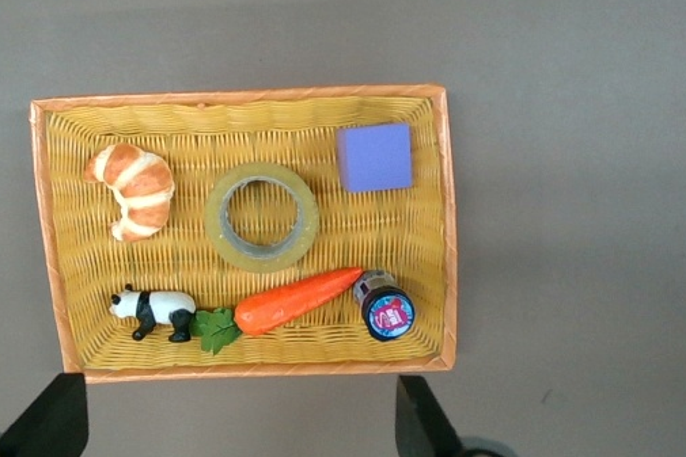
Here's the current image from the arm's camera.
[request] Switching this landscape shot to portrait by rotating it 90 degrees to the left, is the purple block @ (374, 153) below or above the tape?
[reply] above
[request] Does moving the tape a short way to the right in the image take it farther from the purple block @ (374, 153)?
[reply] no
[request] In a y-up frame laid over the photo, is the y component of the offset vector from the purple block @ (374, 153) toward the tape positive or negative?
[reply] negative
